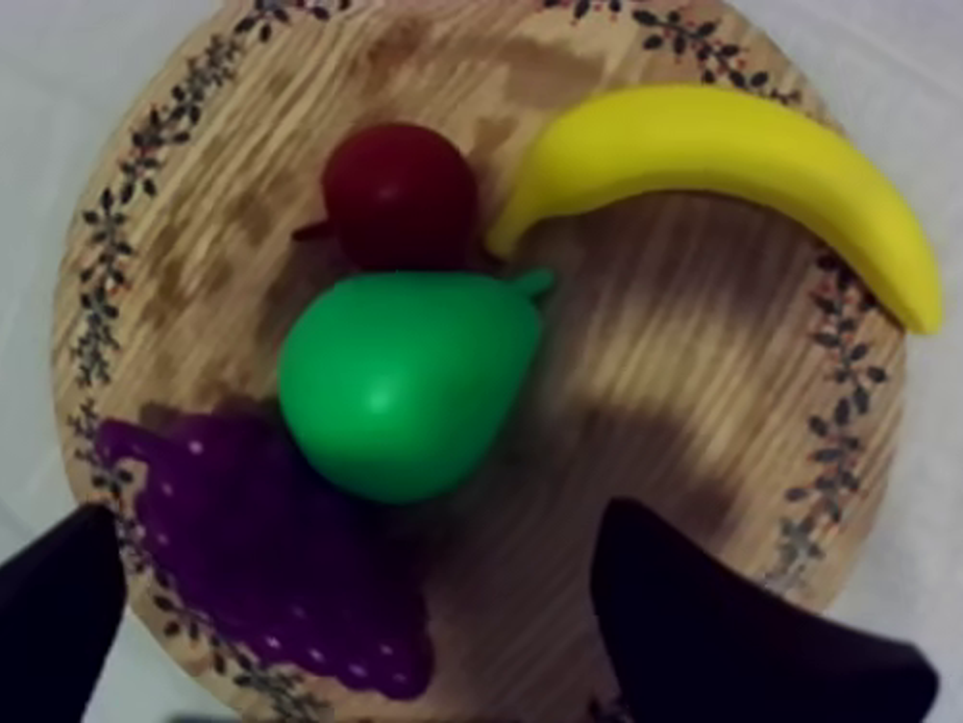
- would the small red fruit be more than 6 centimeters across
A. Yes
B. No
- B
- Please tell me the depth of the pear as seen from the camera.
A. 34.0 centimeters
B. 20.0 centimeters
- B
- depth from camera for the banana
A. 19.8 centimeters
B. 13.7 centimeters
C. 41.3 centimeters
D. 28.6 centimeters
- A
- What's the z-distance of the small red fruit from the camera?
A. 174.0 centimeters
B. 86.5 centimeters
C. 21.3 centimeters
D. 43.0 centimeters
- C
